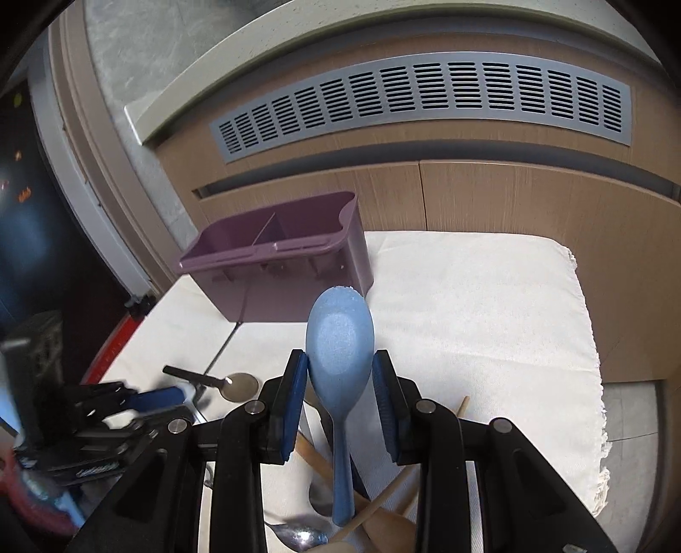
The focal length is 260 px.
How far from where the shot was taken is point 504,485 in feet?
0.136

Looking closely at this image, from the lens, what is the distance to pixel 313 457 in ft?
0.540

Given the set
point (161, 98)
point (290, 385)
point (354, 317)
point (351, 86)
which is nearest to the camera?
point (290, 385)

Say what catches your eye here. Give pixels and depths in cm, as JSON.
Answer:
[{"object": "purple divided caddy", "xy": [280, 255], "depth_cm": 19.2}, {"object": "blue plastic spoon", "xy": [339, 336], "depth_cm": 12.0}, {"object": "metal spoon", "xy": [240, 385], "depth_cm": 23.1}, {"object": "white cloth", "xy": [490, 318], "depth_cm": 21.2}, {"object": "grey vent grille", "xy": [425, 98], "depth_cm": 21.5}]

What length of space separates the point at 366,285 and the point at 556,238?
270mm

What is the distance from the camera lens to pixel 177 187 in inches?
18.16

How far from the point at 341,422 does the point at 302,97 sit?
337 mm

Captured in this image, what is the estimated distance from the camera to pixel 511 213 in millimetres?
268

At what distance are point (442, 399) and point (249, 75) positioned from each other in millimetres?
428

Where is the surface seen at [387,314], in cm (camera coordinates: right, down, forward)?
(4.8, 2.5, 25.2)

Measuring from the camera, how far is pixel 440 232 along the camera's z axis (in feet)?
1.063

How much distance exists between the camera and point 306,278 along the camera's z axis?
220 mm

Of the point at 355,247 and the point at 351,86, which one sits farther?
the point at 351,86

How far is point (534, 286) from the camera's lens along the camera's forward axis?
0.217m

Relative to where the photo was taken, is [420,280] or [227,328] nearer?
[420,280]

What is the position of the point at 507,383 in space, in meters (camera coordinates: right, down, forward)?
(0.132, 0.074, 0.165)

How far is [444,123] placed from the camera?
0.228 m

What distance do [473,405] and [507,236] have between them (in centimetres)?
22.7
